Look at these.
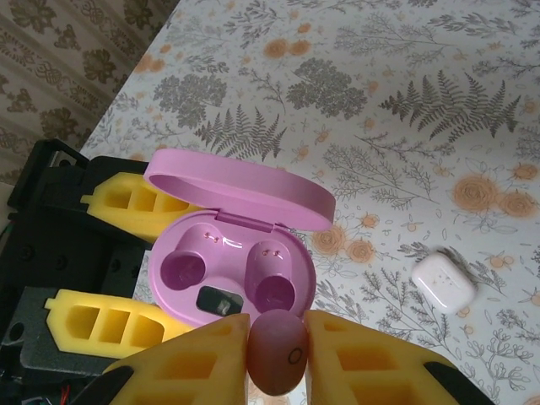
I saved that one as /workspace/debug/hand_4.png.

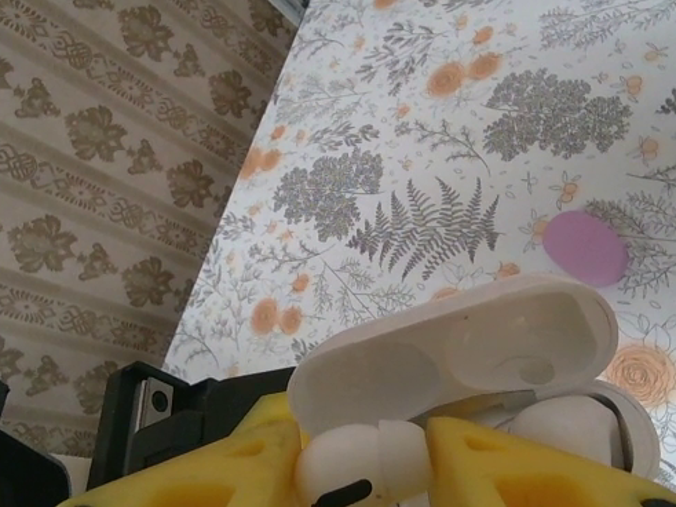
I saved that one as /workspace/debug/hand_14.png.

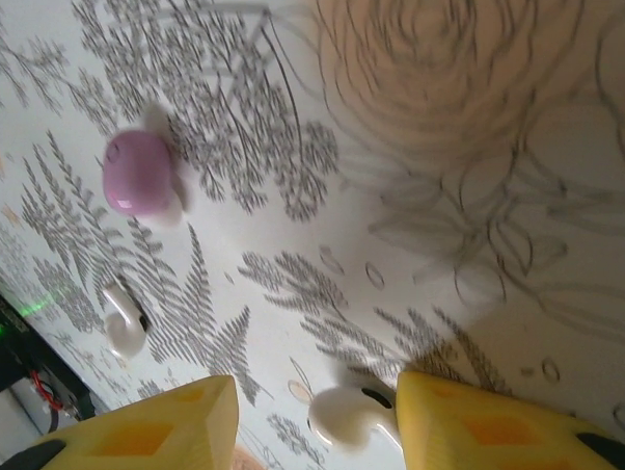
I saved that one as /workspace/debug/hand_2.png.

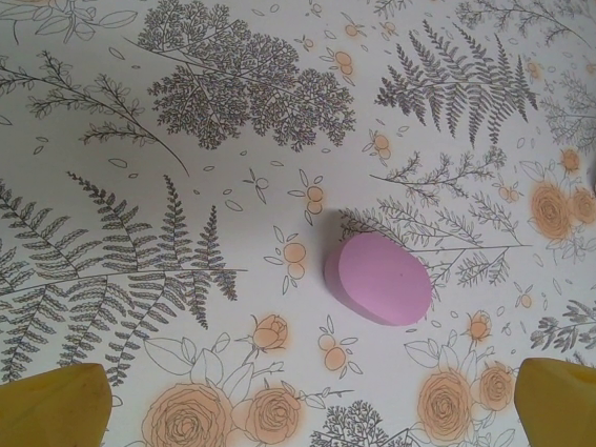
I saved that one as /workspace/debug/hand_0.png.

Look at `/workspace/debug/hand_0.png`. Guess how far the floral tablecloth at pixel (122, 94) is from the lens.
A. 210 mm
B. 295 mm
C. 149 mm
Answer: A.
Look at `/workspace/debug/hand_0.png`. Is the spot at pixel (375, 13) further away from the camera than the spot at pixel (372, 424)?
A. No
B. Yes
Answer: B.
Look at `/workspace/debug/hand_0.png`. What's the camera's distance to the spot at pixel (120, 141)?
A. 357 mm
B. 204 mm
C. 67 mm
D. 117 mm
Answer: B.
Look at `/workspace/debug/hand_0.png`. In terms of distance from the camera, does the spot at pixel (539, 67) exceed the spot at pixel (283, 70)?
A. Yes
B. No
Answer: A.
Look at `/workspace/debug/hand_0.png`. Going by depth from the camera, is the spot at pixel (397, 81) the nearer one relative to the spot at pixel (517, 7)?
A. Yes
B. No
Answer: A.
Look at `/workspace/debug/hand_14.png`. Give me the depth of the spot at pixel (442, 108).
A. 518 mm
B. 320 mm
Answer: A.
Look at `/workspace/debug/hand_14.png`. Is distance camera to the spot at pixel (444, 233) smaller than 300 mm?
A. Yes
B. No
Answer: B.
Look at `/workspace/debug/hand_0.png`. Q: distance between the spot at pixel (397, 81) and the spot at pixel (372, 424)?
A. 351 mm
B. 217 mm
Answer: B.
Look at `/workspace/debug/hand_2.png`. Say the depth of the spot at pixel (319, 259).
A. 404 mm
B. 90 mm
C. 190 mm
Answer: B.
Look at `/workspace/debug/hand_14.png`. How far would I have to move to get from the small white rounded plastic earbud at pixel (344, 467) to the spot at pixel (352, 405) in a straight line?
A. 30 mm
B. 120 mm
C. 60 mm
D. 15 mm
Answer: D.
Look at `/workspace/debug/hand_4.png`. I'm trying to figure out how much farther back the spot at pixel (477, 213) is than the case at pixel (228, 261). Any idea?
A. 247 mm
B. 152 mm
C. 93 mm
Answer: A.
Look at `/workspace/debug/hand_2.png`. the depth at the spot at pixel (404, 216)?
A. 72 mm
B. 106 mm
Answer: A.
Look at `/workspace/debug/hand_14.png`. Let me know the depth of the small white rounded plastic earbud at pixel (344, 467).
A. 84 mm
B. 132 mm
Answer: A.
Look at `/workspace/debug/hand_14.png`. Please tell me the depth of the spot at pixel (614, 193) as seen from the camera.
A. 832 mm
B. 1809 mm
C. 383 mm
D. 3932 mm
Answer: C.
